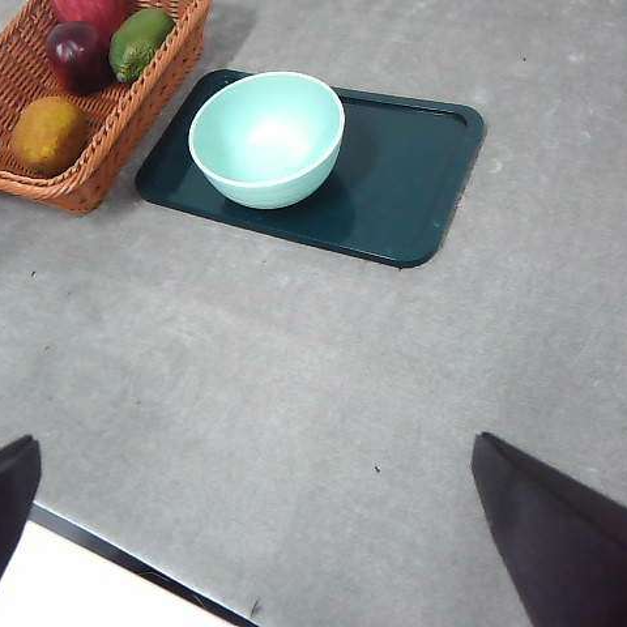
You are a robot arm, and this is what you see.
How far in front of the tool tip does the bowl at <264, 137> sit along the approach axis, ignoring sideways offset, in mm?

412 mm ahead.

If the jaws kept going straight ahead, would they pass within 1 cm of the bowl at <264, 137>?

no

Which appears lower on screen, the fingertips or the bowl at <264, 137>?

In the shot, the fingertips appear lower than the bowl at <264, 137>.

